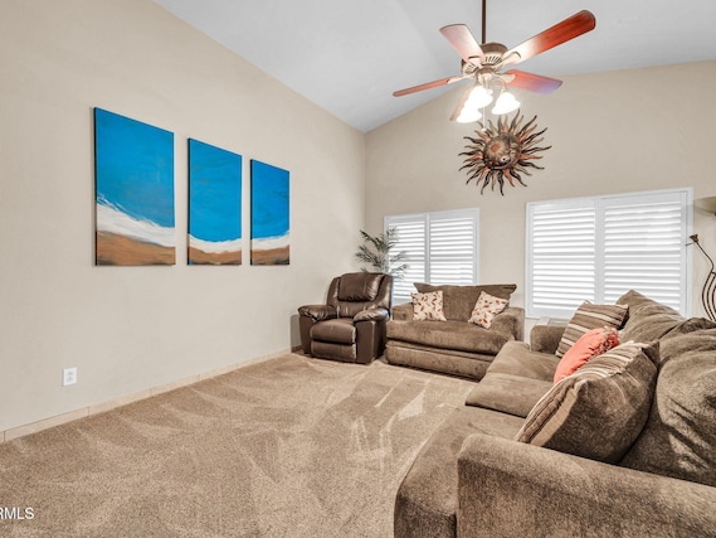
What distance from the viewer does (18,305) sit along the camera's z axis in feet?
7.15

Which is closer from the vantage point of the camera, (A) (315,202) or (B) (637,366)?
(B) (637,366)

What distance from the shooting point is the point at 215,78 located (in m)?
3.42

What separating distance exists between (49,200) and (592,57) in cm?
553

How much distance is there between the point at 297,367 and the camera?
3783mm

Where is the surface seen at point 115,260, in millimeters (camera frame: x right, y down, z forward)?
(-1949, -70, 2649)

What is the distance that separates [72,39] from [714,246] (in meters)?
6.33

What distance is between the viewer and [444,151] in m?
5.32

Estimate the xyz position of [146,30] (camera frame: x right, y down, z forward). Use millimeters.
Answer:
(-1817, -2036, 2846)

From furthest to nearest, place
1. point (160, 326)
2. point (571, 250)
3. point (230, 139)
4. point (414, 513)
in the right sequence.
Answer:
point (571, 250) → point (230, 139) → point (160, 326) → point (414, 513)

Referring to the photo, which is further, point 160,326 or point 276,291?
point 276,291

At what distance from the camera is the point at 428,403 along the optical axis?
2.85m

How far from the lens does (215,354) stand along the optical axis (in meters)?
3.47

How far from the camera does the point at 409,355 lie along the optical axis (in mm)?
3793

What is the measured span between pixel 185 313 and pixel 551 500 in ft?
10.4

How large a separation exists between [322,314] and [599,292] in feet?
11.4

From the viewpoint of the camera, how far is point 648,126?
4.18 meters

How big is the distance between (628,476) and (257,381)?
301 cm

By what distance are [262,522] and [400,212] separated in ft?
16.0

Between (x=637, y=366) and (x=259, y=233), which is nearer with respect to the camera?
(x=637, y=366)

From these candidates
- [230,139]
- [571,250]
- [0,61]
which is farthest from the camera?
[571,250]

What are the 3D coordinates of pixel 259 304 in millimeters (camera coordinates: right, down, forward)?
(-1174, 419, 3990)

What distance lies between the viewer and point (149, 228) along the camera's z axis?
2879mm
